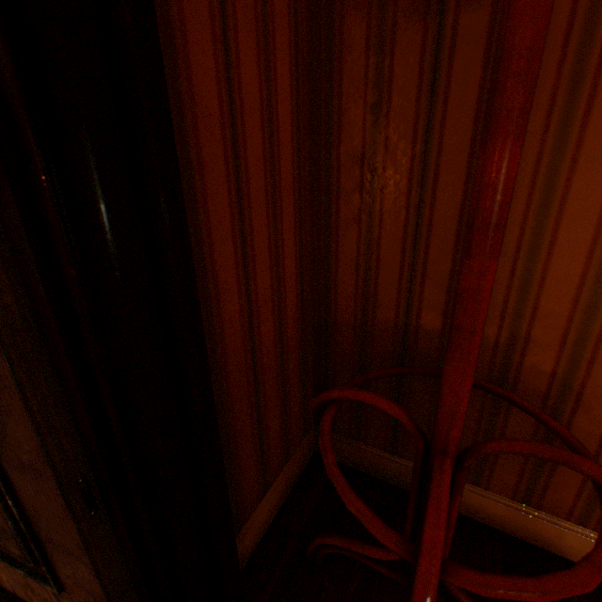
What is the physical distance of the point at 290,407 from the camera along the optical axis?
1.24 meters

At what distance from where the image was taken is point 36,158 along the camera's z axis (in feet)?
1.40

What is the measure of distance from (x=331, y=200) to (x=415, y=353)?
0.65m

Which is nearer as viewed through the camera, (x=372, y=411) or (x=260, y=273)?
(x=260, y=273)

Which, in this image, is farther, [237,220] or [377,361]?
[377,361]

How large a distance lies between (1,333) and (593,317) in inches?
53.3

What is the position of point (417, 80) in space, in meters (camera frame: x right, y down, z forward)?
(0.33, -0.63, 0.86)

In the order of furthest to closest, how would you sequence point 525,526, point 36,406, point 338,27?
1. point 525,526
2. point 338,27
3. point 36,406

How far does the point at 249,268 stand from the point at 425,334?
2.20ft

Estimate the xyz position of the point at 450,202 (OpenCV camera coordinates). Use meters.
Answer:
(0.46, -0.30, 0.92)

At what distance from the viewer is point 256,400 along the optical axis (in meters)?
1.01

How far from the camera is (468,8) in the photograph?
76cm

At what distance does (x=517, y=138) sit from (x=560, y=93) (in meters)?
0.49

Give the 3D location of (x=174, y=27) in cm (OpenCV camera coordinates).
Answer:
(-24, -51, 56)

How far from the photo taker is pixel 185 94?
603 millimetres

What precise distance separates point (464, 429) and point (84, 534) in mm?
1190

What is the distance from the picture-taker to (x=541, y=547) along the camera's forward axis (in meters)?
1.12

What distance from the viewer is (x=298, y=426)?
135 centimetres

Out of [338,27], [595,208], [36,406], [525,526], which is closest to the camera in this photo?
[36,406]

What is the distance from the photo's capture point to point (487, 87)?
793mm

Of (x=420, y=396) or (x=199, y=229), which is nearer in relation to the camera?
(x=199, y=229)

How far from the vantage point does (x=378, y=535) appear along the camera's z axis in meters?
0.51

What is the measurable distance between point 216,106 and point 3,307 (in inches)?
22.3
